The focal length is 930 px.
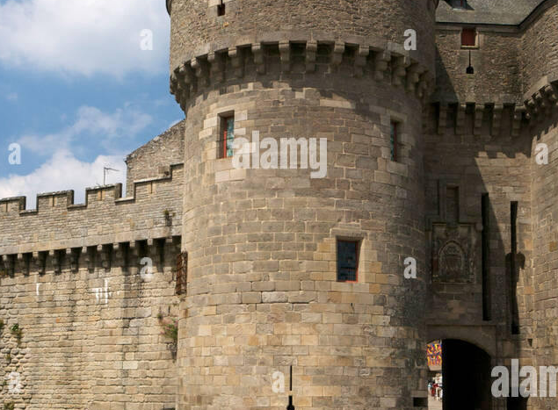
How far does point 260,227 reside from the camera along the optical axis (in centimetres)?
2226

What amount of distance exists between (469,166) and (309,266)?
23.3 ft

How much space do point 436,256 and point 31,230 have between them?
1356 centimetres

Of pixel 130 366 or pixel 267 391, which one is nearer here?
pixel 267 391

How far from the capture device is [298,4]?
22.6m

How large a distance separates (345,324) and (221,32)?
7864 mm

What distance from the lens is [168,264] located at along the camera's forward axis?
1085 inches

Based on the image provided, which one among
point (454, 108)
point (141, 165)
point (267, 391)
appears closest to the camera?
point (267, 391)

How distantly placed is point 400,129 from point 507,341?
683 cm

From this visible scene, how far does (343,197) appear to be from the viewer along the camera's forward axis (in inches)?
884

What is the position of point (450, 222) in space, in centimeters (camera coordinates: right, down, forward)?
(480, 49, 2602)

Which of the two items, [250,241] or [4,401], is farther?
[4,401]

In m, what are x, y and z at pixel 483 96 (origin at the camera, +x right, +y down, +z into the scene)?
(5.87, -3.12, 26.61)

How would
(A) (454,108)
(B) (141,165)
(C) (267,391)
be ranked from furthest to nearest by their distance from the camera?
(B) (141,165) > (A) (454,108) > (C) (267,391)

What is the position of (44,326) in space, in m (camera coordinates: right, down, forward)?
(-7.54, 3.90, 29.90)

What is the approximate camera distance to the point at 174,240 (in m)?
27.3

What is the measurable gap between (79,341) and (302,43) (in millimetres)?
12446

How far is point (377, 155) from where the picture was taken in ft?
75.8

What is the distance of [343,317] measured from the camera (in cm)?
2185

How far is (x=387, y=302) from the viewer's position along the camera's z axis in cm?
2241

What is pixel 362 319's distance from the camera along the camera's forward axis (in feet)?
72.2

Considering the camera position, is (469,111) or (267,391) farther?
(469,111)

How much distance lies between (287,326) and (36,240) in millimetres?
12167
